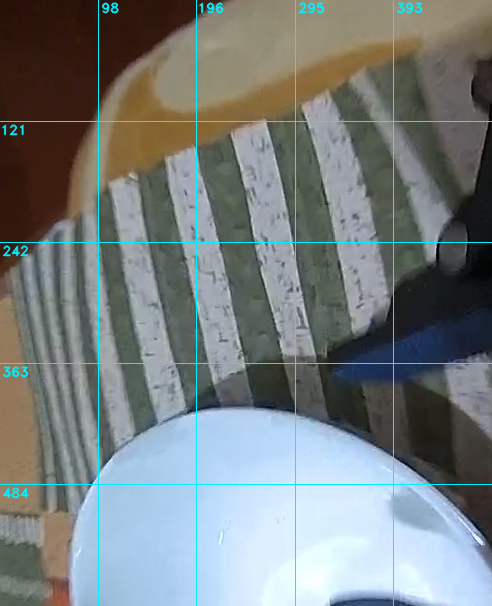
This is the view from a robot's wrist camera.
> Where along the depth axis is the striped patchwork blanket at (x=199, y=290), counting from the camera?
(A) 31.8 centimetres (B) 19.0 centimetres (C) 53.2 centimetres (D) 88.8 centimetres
B
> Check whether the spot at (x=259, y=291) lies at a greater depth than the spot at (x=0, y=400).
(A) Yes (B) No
B
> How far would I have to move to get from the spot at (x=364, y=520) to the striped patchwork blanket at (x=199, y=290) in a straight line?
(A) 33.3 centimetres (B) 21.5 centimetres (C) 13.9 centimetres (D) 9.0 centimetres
D
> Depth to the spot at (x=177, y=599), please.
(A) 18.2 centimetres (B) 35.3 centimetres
A
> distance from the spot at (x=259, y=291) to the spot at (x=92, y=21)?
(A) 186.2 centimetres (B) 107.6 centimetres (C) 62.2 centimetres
B
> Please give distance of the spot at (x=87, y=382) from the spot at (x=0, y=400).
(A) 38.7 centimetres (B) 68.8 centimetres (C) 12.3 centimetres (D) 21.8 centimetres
C
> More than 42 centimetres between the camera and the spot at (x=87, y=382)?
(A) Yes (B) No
B
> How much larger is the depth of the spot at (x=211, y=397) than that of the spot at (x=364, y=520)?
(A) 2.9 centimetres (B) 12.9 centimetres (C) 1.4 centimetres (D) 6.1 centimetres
A
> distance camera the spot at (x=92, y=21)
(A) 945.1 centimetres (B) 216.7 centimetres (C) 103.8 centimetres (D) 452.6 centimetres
C
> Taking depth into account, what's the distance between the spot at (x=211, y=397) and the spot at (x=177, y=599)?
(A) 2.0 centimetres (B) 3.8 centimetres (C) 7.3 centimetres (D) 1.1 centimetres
C
